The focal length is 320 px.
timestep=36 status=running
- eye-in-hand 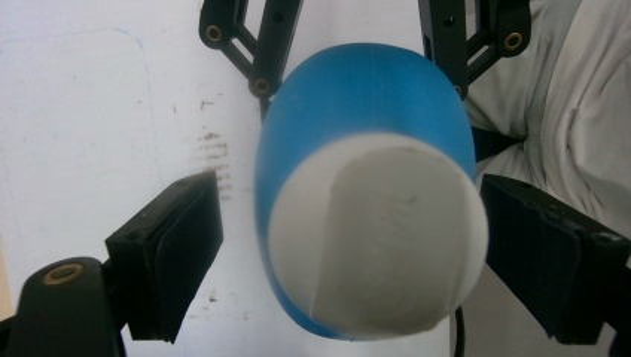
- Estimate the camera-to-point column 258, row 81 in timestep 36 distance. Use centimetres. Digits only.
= 9.9
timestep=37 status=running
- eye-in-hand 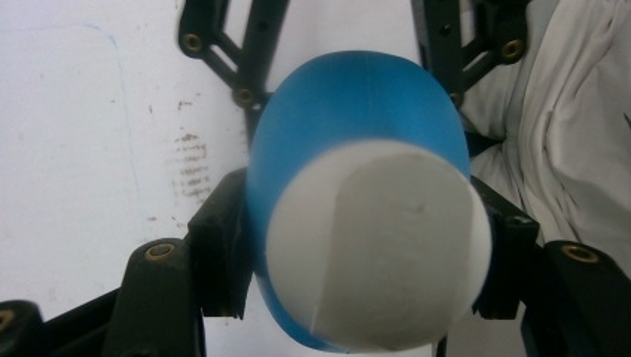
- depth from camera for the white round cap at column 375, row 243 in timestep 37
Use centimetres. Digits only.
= 5.7
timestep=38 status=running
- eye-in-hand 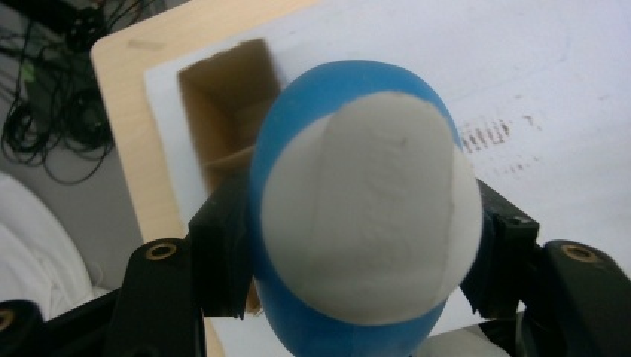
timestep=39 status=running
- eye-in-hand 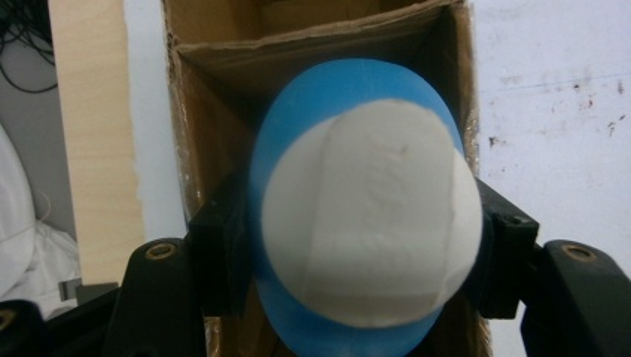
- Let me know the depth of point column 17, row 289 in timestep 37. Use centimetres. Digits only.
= 34.8
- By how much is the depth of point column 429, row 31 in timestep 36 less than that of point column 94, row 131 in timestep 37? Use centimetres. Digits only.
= 23.5
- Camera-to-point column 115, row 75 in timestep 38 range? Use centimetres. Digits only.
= 52.4
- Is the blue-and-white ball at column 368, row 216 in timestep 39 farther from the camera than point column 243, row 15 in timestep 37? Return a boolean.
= false
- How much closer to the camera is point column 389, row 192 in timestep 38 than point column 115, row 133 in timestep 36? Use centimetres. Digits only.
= 27.8
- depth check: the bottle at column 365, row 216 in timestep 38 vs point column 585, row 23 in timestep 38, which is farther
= point column 585, row 23 in timestep 38
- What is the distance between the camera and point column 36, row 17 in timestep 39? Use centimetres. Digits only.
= 100.1
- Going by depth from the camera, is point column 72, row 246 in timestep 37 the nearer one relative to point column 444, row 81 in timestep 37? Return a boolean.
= false
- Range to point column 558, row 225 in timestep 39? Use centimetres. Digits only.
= 25.4
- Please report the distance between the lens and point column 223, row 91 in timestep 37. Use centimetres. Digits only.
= 31.9
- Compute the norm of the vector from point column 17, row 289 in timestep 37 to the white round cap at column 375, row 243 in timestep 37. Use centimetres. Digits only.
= 45.6
